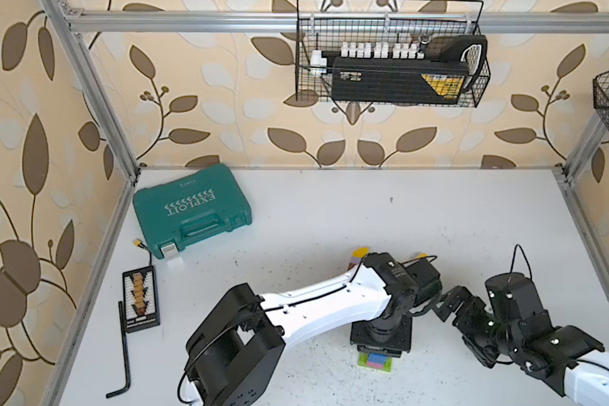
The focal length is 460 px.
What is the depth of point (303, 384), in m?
0.877
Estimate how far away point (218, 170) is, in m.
1.175
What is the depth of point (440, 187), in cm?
120.2
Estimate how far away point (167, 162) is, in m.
1.256
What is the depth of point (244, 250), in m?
1.072
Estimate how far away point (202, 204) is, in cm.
109.4
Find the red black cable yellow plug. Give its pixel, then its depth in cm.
(150, 263), 103.3 cm
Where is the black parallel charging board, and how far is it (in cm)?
(144, 299), 97.2 cm
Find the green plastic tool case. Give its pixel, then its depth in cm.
(179, 215), 107.3 cm
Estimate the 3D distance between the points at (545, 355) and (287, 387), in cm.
47.5
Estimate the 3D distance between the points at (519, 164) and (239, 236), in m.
0.772
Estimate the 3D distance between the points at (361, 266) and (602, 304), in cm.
66.8
